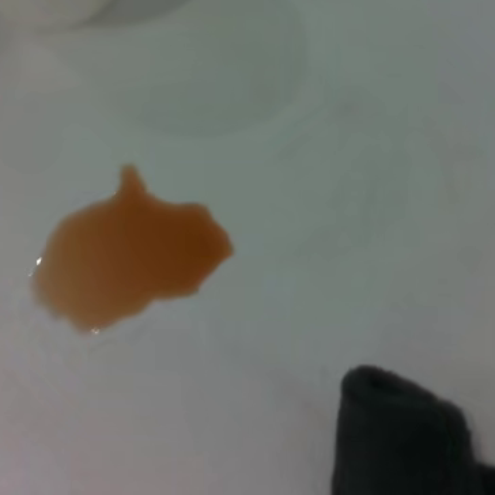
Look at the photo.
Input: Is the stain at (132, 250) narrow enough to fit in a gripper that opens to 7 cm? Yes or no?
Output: yes
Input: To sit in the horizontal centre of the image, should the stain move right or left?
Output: right
